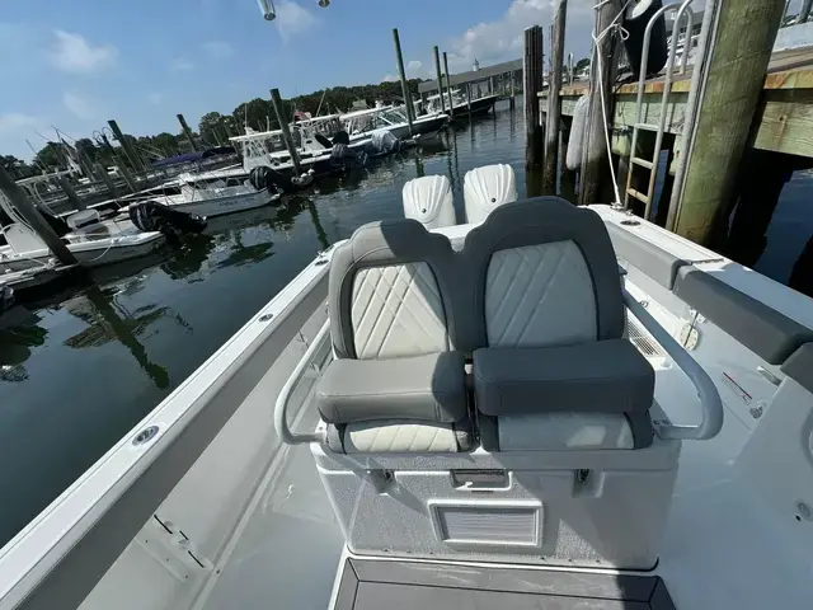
measured depth of the gray upholstery panel at (563,379) ... 1.29 meters
excess range of the spot at pixel (698,104) relative to the white and gray seat cushion at (551,322) ... 0.45 meters
d(the spot at pixel (427,428), the gray upholstery panel at (563,379)) ... 0.43 meters
Euclidean distance the spot at pixel (698,104) to the white and gray seat cushion at (551,322) ... 1.25 meters
